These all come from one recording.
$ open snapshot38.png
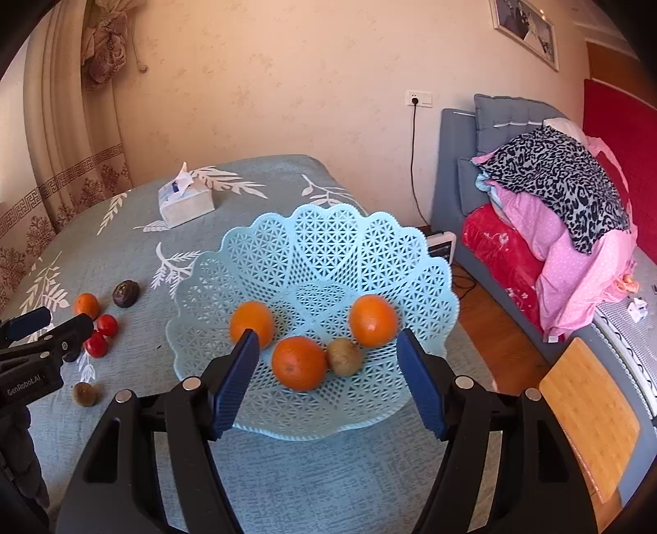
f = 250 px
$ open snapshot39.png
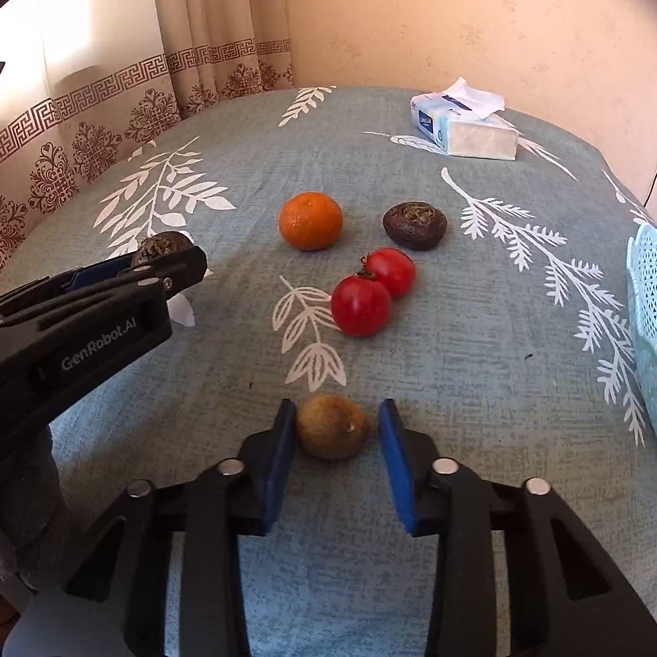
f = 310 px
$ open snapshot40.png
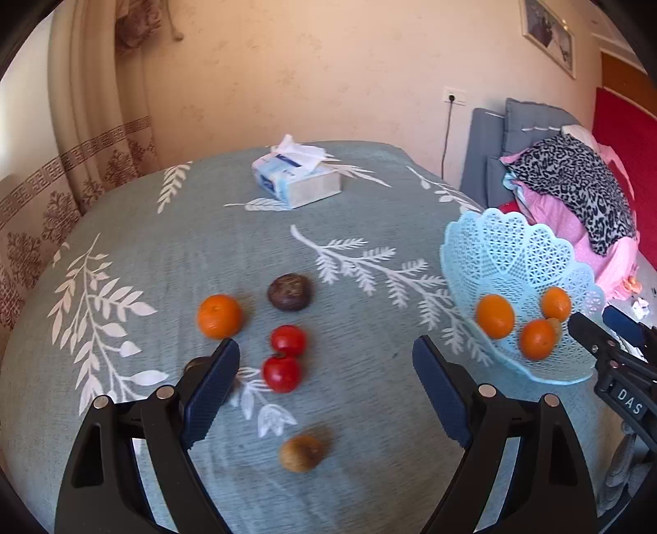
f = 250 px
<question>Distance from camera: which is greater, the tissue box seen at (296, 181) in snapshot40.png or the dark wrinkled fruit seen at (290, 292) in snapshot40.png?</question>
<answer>The tissue box.</answer>
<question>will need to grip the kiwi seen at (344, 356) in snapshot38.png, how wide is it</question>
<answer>That'd be about 1.0 inches.</answer>
